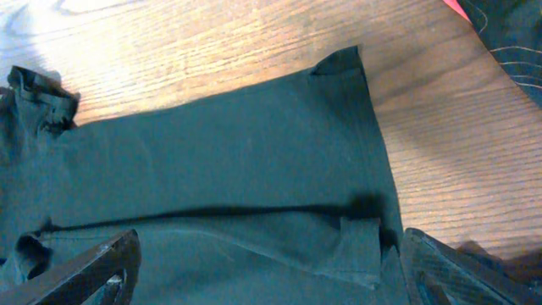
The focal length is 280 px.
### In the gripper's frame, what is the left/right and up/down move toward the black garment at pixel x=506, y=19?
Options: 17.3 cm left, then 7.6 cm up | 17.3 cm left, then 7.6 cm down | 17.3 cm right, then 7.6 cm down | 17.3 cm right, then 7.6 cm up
17.3 cm right, then 7.6 cm up

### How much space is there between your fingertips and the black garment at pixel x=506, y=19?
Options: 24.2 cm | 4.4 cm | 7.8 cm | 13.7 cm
24.2 cm

